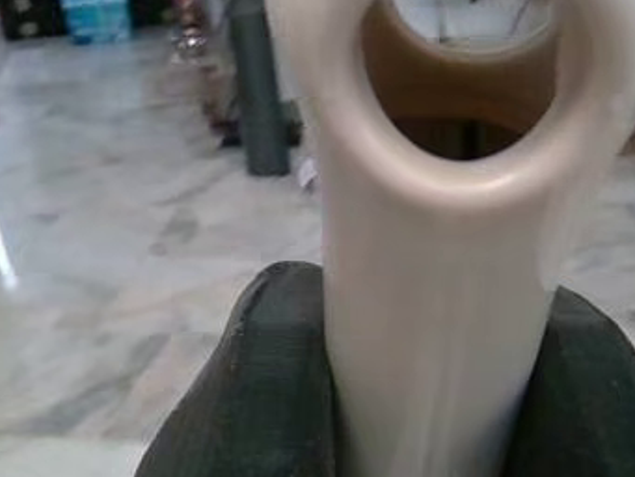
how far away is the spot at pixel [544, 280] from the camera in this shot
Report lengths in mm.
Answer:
It's about 65 millimetres away.
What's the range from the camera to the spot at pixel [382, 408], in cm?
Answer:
I'd estimate 7 centimetres.
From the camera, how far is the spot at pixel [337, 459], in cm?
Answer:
Roughly 8 centimetres.
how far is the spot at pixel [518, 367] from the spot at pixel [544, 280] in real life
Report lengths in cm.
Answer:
About 1 centimetre apart.
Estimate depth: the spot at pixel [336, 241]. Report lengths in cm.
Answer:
About 6 centimetres from the camera.
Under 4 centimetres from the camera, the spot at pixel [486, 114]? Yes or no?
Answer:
no
